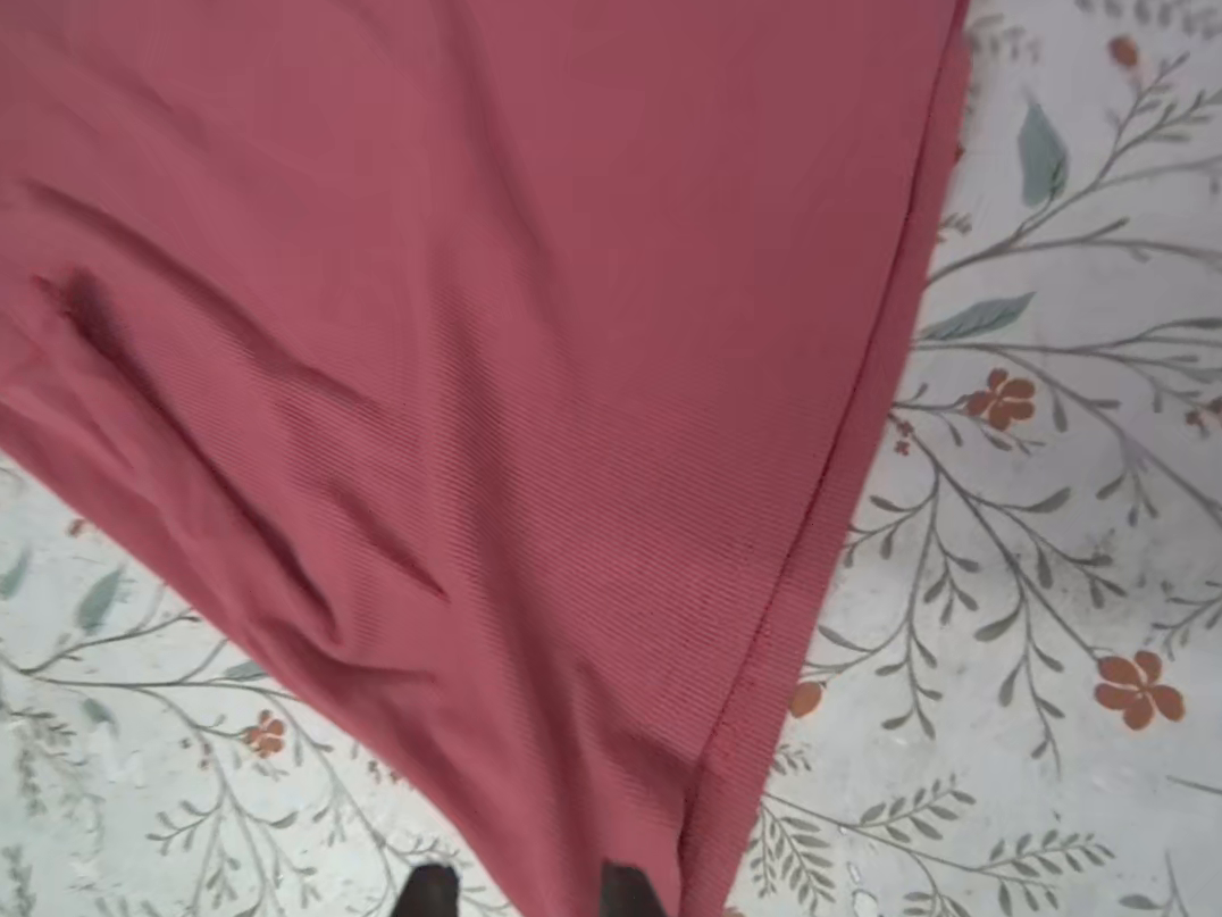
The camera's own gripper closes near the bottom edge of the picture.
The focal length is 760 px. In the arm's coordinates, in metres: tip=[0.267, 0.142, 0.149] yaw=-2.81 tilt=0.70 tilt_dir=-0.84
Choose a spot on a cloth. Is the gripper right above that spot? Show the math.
Cloth: at (411, 235)
Spot straight below the gripper: (670, 737)
Offset right in the image: about -0.084 m
Offset up in the image: about 0.159 m
Image right, in the arm's axes = (cos(yaw), sin(yaw)) = (cos(-2.81), sin(-2.81)) = (-0.946, -0.326)
Image up, in the arm's axes = (-sin(yaw), cos(yaw)) = (0.326, -0.946)
Move = offset right * image right + offset up * image up = -0.084 * (-0.946, -0.326) + 0.159 * (0.326, -0.946) = (0.131, -0.123) m
Goal = tip + move = (0.267, 0.142) + (0.131, -0.123) = (0.398, 0.019) m
Length of the move = sqrt(0.131^2 + (-0.123)^2) = 0.180 m
Lined up (within 0.02 m)? 0.180 >= 0.02, so no
